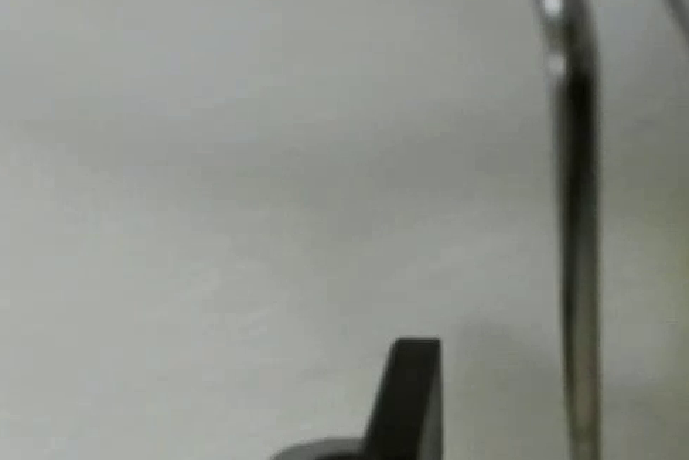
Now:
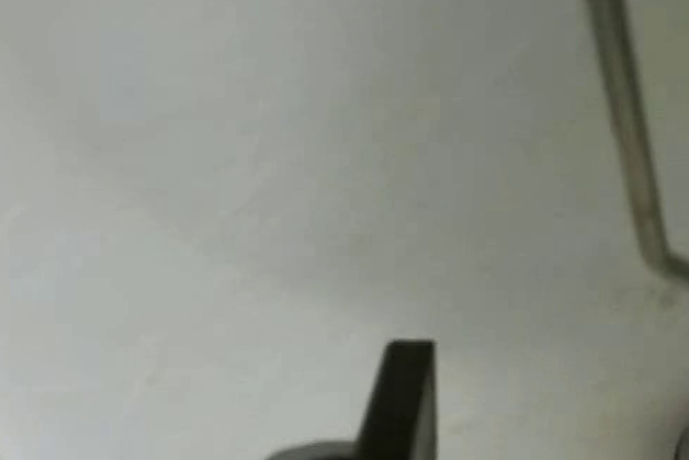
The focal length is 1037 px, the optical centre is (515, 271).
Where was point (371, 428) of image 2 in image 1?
on the gripper
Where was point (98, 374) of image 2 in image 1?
[25, 408]
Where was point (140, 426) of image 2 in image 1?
out of view
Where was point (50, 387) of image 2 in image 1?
out of view
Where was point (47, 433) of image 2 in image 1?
out of view
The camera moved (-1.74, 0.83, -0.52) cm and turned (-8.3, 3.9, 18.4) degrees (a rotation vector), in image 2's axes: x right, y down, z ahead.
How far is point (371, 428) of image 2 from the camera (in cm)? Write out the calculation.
Same point in image 1: it moves with the camera, so can't triangulate
Depth ≈ 12.9 cm
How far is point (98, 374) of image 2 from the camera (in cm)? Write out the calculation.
Same point in image 1: (25, 408)
Lens distortion: small
Corrected for the turn = (25, 408) rotated by (8.3, -3.9, -18.4) degrees = (-6, 422)
Disparity in x = -6 − 98 = -104 px
Pixels from centre = -6 − 515 = -521 px
Depth = (focal length × move right − pixels from centre × move ahead) / disparity = (1037 × (-1.74) − (-521) × (-0.52)) / (-104) = (-1804.38 − 270.92) / (-104) = -2075.3 / (-104) = 20.0 cm
